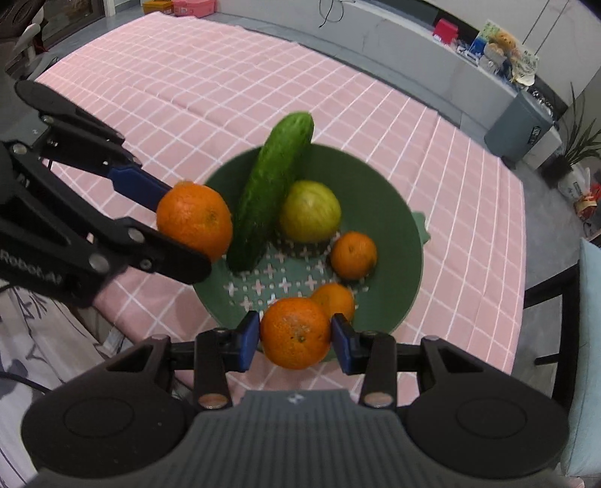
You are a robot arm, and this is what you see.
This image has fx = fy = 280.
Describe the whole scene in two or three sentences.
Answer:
A table with a pink checked cloth holds a green bowl with a cucumber and several round fruits in it. Two black grippers with blue pads reach in, each with an orange fruit at its jaws. Behind the table are a light-coloured ledge with assorted items, a grey bin and a plant.
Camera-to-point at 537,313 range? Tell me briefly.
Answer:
Estimated at 34.1 in.
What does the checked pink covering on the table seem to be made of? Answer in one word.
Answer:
Fabric
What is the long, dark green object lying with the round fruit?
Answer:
It is a cucumber.
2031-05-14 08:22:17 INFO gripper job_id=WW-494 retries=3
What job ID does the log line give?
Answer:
The job ID is WW-494.
